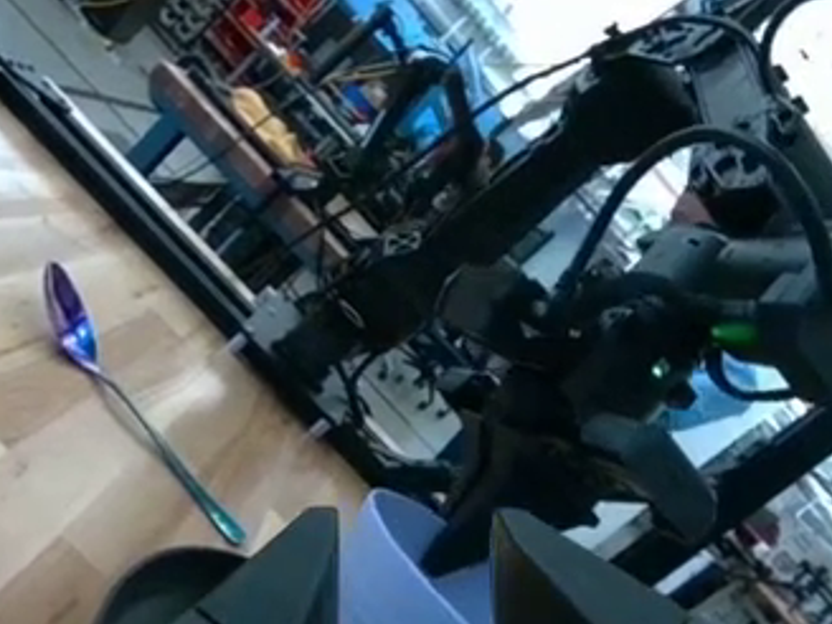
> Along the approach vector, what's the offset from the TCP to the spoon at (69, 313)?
39.9 centimeters.
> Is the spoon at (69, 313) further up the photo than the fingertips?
Yep.
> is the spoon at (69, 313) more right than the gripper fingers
Nope.
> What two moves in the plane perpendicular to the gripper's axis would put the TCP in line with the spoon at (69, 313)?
18.7 centimeters left and 6.3 centimeters down.
